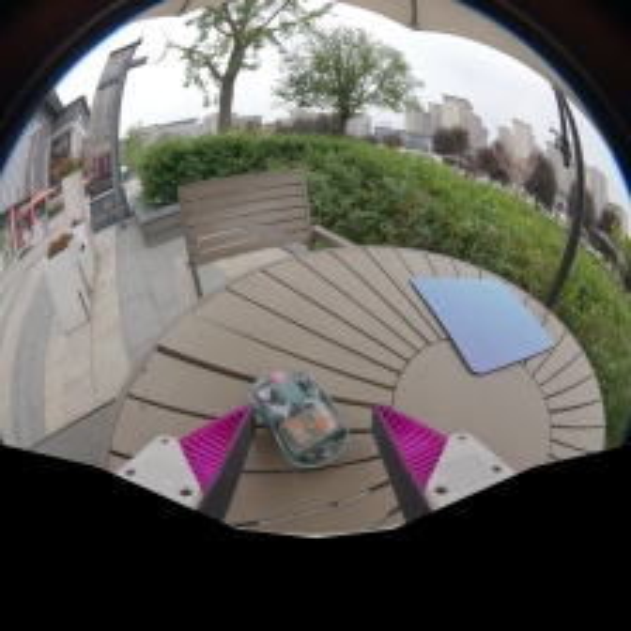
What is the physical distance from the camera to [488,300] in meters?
0.37

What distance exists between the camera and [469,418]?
0.20 m

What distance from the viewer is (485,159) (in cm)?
335.2

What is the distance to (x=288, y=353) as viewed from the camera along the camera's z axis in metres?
0.27

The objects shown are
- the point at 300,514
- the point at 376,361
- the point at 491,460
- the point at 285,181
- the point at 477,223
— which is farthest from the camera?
the point at 477,223

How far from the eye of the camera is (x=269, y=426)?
18.7 cm

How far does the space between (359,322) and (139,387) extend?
0.914ft

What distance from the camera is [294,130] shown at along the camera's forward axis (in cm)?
438.6

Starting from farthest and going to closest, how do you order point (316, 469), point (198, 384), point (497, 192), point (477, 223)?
point (497, 192), point (477, 223), point (198, 384), point (316, 469)

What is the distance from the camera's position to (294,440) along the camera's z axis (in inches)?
6.56

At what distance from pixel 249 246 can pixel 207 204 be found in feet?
0.71

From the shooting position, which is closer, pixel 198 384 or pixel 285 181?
pixel 198 384

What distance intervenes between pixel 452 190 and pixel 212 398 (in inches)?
92.48

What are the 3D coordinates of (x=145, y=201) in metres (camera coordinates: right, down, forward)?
(-2.257, -1.496, 2.393)

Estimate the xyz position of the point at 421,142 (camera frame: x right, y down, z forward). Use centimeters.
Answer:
(241.6, -395.7, 421.1)

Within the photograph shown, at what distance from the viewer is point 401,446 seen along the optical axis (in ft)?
0.33

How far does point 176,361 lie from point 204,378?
46mm

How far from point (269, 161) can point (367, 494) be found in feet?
10.11

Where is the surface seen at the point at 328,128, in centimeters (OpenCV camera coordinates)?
(29.8, -451.3, 468.9)

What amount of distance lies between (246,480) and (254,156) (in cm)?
351.9

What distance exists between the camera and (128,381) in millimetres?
208

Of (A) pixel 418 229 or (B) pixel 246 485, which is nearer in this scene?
(B) pixel 246 485

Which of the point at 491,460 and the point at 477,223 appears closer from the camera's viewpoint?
the point at 491,460
